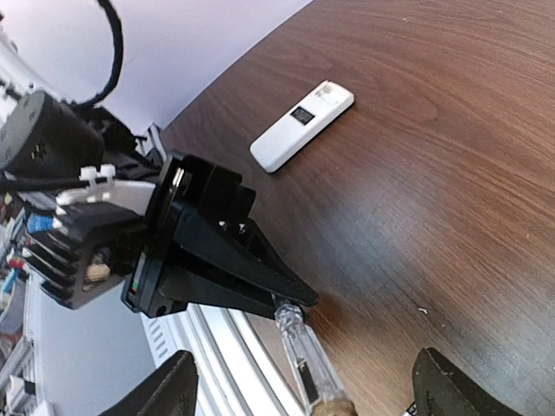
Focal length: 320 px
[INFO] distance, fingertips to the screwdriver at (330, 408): 0.8 inches.
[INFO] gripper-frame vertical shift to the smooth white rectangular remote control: Up by 0.8 inches.
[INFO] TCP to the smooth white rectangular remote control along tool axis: 11.7 inches.
